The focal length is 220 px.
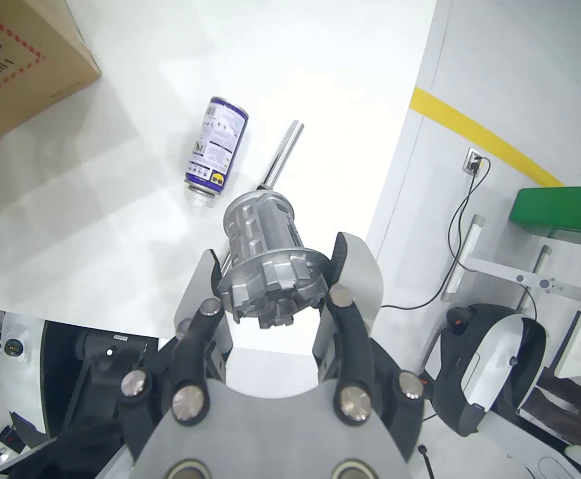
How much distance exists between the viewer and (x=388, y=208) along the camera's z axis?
1071 millimetres

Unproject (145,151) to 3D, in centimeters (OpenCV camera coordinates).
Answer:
(-17.6, -10.5, 25.9)

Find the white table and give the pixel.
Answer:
[270, 54]

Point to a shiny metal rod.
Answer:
(283, 153)

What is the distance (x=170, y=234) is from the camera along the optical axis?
11.19 inches

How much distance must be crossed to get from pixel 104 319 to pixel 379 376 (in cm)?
35.0

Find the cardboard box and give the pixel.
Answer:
[32, 63]

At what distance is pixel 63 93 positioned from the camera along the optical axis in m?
0.215

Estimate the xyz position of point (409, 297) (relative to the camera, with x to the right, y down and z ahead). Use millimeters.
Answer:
(622, 311, 1193)

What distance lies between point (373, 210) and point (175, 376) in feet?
1.112

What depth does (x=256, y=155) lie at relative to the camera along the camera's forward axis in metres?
0.292

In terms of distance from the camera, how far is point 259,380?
1.002 meters

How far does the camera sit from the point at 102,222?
26.2 centimetres

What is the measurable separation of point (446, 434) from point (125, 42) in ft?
7.569

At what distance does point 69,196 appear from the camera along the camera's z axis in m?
0.247

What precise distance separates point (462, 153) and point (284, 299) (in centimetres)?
144.6

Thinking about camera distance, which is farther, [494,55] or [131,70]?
[494,55]

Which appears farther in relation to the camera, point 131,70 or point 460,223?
point 460,223

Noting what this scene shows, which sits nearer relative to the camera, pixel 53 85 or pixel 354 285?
pixel 354 285

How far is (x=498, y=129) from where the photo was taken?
3.870 ft

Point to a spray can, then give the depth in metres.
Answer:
[217, 143], 0.238 metres
